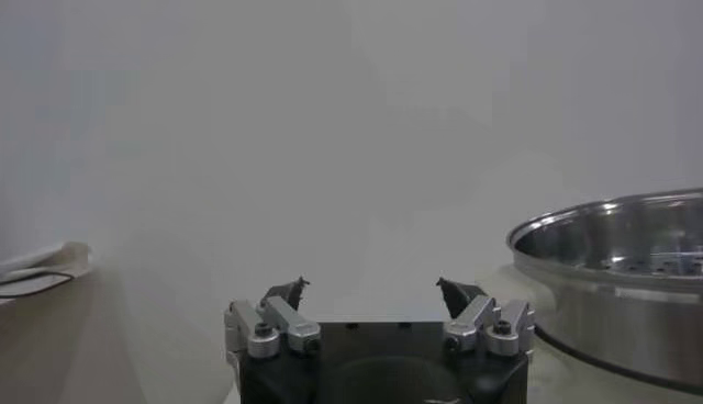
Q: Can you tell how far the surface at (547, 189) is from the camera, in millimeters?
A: 647
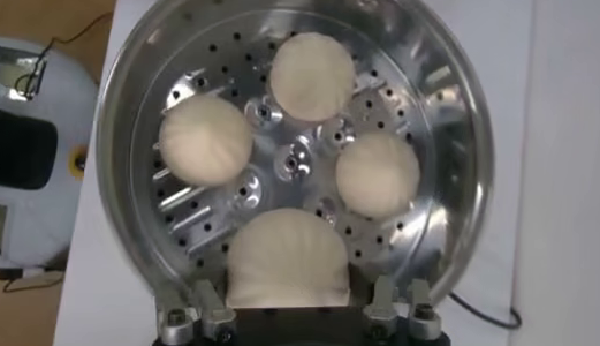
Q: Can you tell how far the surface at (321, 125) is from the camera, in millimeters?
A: 354
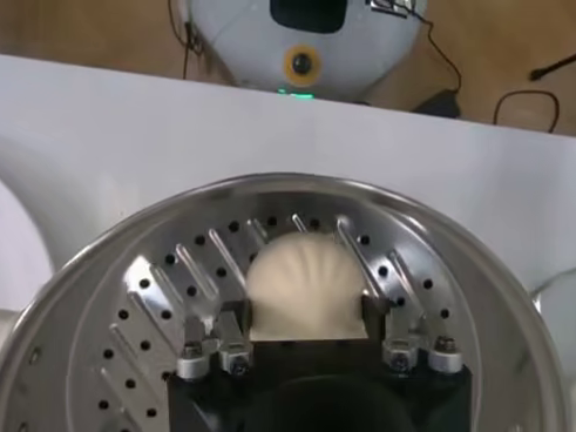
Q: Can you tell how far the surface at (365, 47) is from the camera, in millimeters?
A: 900
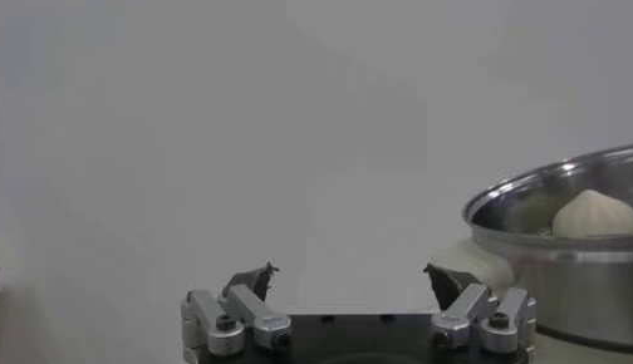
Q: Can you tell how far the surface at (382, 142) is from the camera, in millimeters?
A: 649
